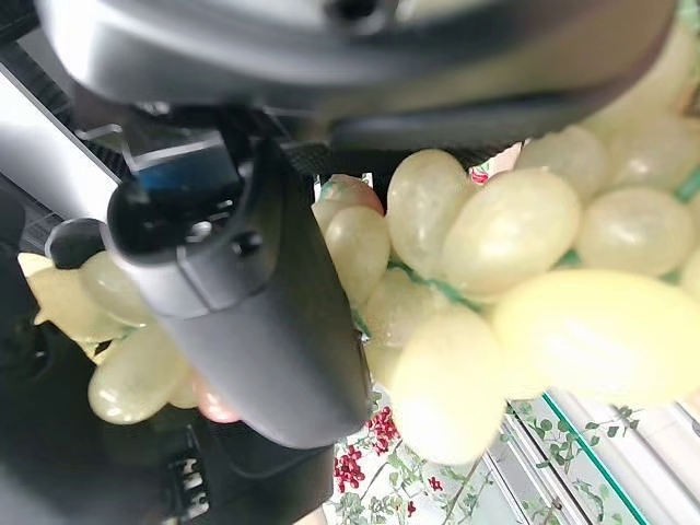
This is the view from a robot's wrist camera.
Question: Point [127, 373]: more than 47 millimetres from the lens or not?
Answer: Yep.

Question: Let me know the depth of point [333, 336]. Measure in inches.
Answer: 2.7 inches.

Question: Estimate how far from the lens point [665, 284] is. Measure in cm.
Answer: 6.6 centimetres.

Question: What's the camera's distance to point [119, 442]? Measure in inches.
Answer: 3.4 inches.

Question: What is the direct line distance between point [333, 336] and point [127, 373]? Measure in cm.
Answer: 6.2 centimetres.

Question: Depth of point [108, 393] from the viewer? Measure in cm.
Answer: 8.5 centimetres.

